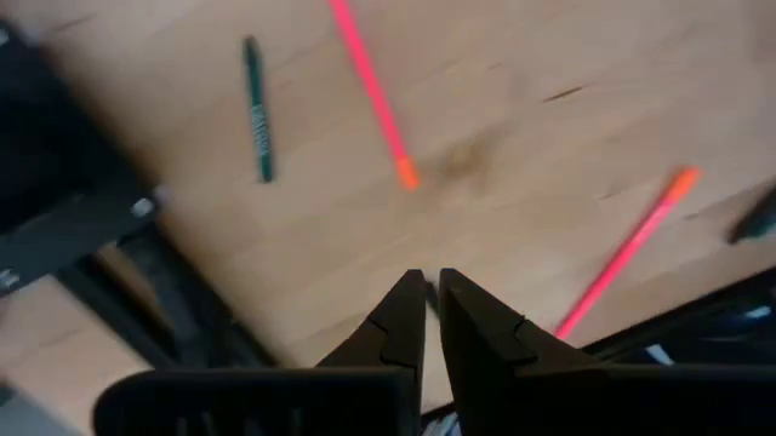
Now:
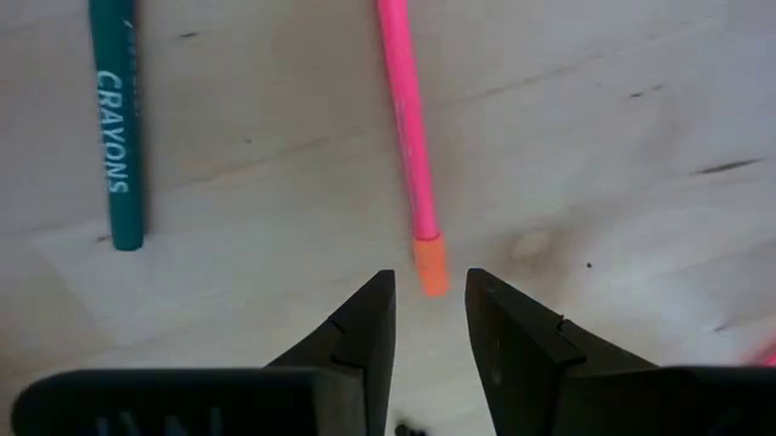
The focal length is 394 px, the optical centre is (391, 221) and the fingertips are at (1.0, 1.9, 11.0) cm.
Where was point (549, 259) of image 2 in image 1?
[475, 162]
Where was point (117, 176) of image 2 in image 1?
[262, 148]
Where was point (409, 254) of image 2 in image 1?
[394, 169]
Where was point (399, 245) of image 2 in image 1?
[388, 164]
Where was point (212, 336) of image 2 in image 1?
[309, 227]
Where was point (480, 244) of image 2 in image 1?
[433, 156]
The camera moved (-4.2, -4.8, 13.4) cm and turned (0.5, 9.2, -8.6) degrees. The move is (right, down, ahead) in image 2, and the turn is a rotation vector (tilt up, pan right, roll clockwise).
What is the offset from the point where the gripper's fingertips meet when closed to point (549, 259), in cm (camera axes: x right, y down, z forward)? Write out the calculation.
Same point in image 1: (475, 162)
Lens distortion: small
With the camera's turn undone = (475, 162) rotated by (-0.5, -9.2, 8.6) degrees = (418, 175)
Parallax in x = 418 - 549 = -131 px
Pixels from centre = 418 - 391 = 27 px
Depth = (focal length * move right - pixels from centre * move ahead) / parallax = (394 * (-4.2) - 27 * 13.4) / (-131) = (-1654.8 - 361.8) / (-131) = -2016.6 / (-131) = 15.4 cm
Right of the camera = (x - centre x) * depth / focal length = (549 - 391) * 15.4 / 394 = 6.2 cm
Down from the camera = (y - centre y) * depth / focal length = (259 - 221) * 15.4 / 394 = 1.5 cm
From the fingertips = (right, down, depth) - fingertips = (6.2, 1.5, 15.4) - (1.0, 1.9, 11.0) = (5.2, -0.4, 4.4) cm
Between the fingers? no
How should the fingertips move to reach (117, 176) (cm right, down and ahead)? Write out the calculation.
Same point in image 1: (262, 148)
Lens distortion: small
With the camera's turn undone = (262, 148) rotated by (-0.5, -9.2, 8.6) degrees = (201, 122)
Parallax in x = 201 - 117 = 84 px
Pixels from centre = 201 - 391 = -190 px
Depth = (focal length * move right - pixels from centre * move ahead) / parallax = (394 * (-4.2) - (-190) * 13.4) / 84 = (-1654.8 - (-2546)) / 84 = 891.2 / 84 = 10.6 cm
Right of the camera = (x - centre x) * depth / focal length = (117 - 391) * 10.6 / 394 = -7.4 cm
Down from the camera = (y - centre y) * depth / focal length = (176 - 221) * 10.6 / 394 = -1.2 cm
From the fingertips = (right, down, depth) - fingertips = (-7.4, -1.2, 10.6) - (1.0, 1.9, 11.0) = (-8.4, -3.1, -0.4) cm
Between the fingers? no
